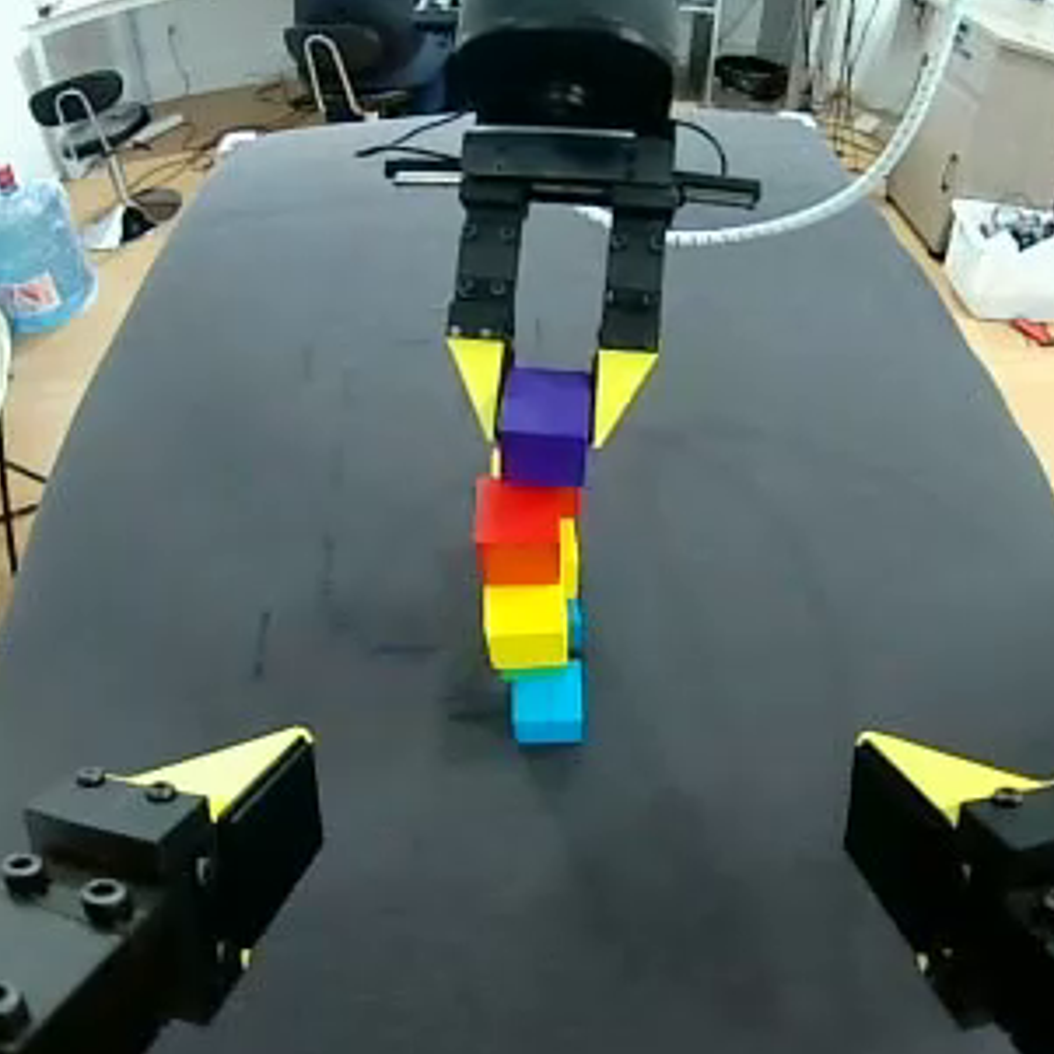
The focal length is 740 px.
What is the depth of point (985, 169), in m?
1.754
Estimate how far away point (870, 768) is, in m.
0.096
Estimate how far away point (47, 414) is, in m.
1.493
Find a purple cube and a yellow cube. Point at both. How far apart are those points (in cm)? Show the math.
Purple cube: at (541, 404), depth ≈ 25.3 cm
Yellow cube: at (527, 618), depth ≈ 27.4 cm
Gap in the image plane ≈ 7.8 cm
Depth gap = 27.4 − 25.3 = 2.1 cm
Straight-line distance = √(gap in the image plane² + depth gap²) = √(7.8² + 2.1²) = 8.1 cm
